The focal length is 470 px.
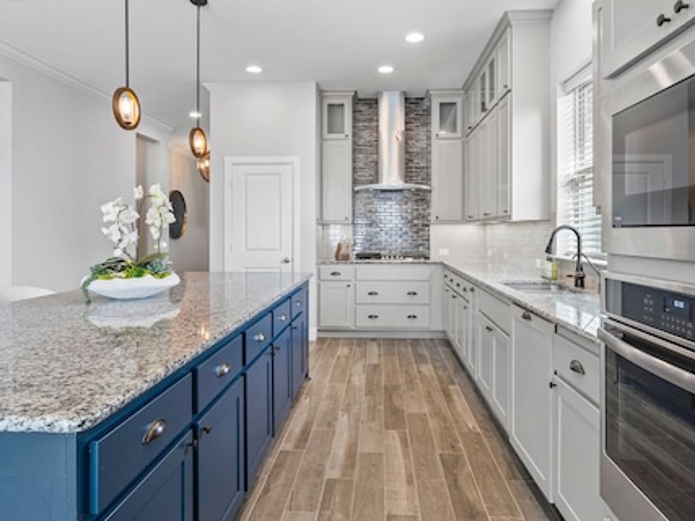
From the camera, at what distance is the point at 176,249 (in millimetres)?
8819

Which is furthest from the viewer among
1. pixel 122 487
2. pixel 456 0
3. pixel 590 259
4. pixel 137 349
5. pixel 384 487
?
pixel 456 0

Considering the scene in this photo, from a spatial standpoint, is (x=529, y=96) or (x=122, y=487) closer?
(x=122, y=487)

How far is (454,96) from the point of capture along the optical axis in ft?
18.3

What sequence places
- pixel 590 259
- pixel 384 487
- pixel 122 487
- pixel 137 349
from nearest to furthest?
pixel 122 487 < pixel 137 349 < pixel 384 487 < pixel 590 259

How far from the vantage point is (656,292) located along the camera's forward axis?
1.01 metres

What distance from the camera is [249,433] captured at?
6.94ft

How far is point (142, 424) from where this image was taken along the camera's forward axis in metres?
1.11

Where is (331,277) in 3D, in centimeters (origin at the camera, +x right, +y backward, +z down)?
(-18, -547, 19)

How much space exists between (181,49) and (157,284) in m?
3.06

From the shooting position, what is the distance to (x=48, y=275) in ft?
16.8

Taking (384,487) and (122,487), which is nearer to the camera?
(122,487)

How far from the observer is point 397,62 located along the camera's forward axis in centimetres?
466

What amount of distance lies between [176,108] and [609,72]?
6530 millimetres

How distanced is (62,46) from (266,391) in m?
3.99

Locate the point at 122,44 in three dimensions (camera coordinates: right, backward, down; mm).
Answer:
(-2088, -4344, -2014)

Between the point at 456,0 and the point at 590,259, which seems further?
the point at 456,0

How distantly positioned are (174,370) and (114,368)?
14 cm

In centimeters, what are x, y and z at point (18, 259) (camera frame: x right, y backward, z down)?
(-319, -467, -2)

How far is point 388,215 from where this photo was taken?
5.94 meters

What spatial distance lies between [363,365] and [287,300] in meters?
1.71

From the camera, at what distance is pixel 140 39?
419cm

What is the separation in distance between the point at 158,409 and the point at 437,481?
5.50 feet
